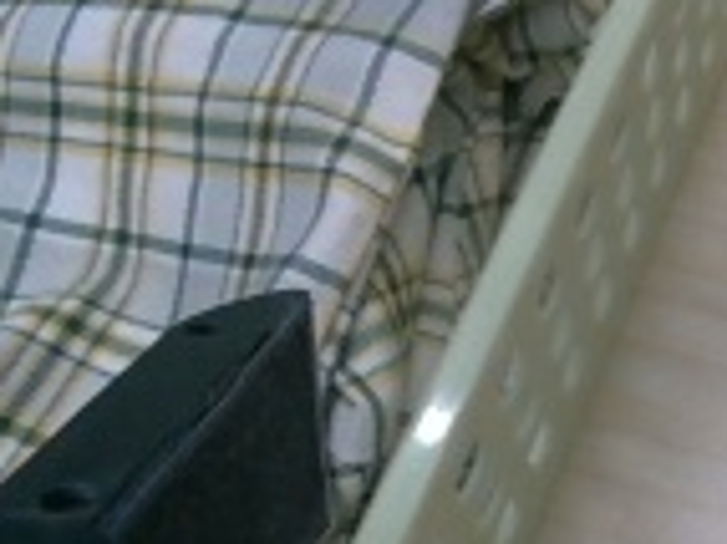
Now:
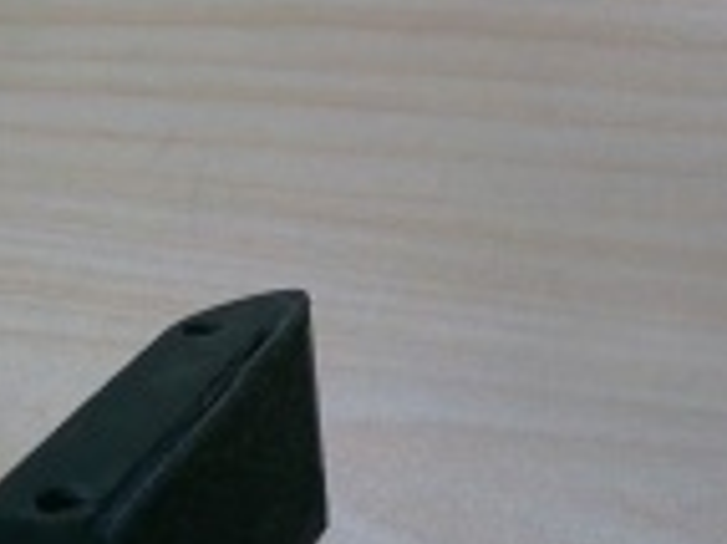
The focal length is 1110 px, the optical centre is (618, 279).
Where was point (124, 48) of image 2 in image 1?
out of view
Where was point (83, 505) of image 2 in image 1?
on the gripper
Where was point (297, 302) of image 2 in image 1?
on the gripper
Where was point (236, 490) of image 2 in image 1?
on the gripper
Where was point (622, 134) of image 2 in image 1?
out of view
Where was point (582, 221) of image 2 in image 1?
out of view
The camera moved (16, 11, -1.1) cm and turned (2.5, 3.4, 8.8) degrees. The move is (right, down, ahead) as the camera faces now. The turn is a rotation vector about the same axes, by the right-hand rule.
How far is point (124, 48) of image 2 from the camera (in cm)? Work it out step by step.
Same point in image 1: out of view, so can't triangulate
Estimated depth ≈ 19.8 cm
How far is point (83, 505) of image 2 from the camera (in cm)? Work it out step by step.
Same point in image 1: it moves with the camera, so can't triangulate
Estimated depth ≈ 6.5 cm
